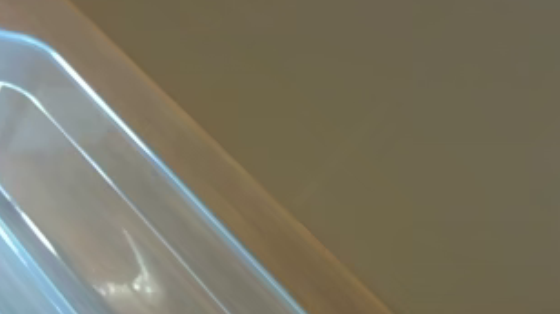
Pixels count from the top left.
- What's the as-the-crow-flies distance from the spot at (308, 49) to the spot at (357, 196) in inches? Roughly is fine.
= 7
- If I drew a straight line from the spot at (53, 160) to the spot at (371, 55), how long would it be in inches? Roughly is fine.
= 14
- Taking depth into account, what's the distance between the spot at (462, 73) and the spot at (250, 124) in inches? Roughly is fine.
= 10
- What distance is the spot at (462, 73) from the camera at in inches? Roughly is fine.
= 23
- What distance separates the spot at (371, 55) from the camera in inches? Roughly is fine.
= 24
